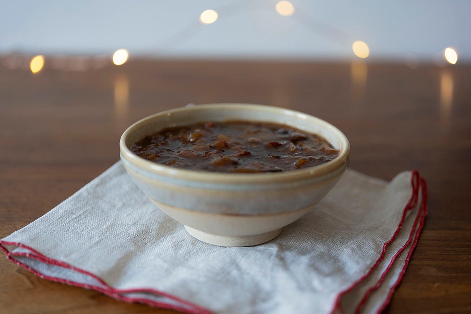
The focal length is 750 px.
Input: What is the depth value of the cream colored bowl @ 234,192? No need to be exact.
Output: around 42 cm
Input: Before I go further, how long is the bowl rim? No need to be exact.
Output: around 13 cm
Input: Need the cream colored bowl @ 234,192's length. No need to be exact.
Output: around 12 cm
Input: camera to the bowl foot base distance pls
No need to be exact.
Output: around 46 cm
